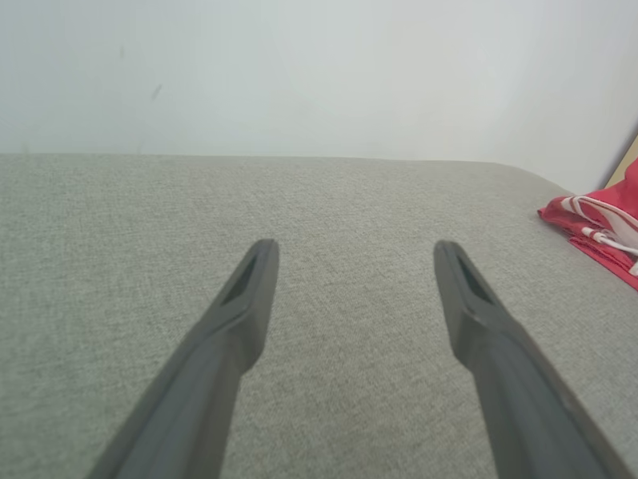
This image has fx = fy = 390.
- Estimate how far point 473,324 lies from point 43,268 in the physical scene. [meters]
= 0.151
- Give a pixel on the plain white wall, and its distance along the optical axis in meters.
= 229,32, 0.409 m
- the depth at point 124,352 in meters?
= 0.127
